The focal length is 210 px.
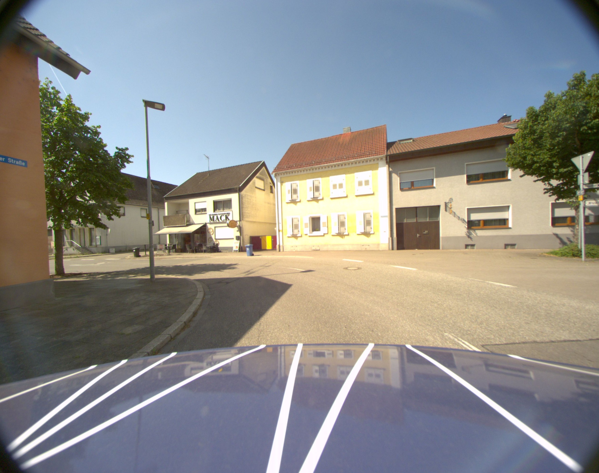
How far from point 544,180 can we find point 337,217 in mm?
11390

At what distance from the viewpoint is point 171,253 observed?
24.2m

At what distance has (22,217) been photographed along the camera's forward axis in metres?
4.75

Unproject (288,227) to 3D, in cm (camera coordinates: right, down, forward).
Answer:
(-111, -102, 1917)

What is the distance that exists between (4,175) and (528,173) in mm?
18570

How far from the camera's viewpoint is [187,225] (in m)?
23.3

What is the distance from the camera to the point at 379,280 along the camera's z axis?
7.06m

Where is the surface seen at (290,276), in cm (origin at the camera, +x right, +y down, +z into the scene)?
(-42, 155, 862)

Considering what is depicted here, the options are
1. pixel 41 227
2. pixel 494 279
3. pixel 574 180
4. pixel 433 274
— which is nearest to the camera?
pixel 41 227

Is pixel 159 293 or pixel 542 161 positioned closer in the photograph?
pixel 159 293

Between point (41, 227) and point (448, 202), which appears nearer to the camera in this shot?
point (41, 227)

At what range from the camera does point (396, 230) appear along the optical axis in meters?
16.0

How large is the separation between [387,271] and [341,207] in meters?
9.64

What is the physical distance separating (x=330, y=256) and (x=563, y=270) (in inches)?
400

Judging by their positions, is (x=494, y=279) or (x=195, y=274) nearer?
(x=494, y=279)

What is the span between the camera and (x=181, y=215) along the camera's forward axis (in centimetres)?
2301

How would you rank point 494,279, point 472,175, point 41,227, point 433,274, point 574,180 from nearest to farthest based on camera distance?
point 41,227 < point 494,279 < point 433,274 < point 574,180 < point 472,175

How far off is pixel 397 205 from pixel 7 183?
17.5 m

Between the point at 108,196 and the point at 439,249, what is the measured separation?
20137mm

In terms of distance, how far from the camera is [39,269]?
16.5 ft

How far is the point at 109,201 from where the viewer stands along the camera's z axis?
11669mm

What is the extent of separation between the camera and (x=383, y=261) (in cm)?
1105

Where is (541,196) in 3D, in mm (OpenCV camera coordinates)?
(14526, -2541, 12681)
